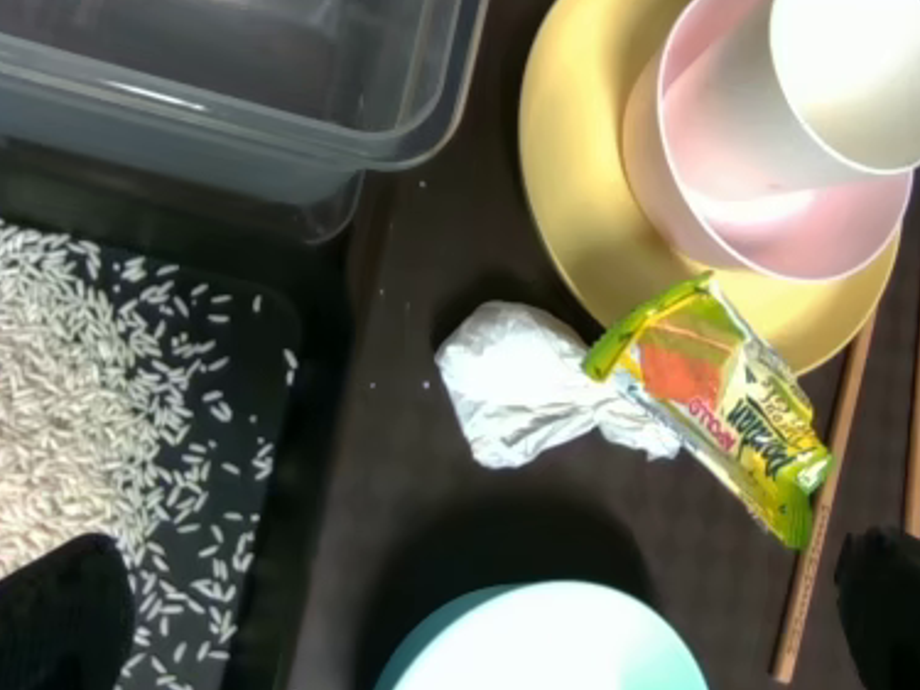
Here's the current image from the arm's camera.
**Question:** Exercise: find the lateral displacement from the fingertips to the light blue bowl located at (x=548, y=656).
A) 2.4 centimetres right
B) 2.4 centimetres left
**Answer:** A

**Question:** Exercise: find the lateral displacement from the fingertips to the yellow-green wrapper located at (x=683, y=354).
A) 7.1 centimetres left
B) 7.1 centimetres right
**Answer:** B

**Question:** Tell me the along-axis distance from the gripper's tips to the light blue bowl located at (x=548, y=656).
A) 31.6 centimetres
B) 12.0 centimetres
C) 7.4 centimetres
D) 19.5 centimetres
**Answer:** B

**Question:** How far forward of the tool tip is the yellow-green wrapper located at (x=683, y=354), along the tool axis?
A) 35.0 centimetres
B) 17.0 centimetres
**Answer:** B

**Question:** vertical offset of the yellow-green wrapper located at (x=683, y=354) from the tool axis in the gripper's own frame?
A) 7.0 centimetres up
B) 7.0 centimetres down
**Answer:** B

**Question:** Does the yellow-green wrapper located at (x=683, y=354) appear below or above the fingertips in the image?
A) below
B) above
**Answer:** B

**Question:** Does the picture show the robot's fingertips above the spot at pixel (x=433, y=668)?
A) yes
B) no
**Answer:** A

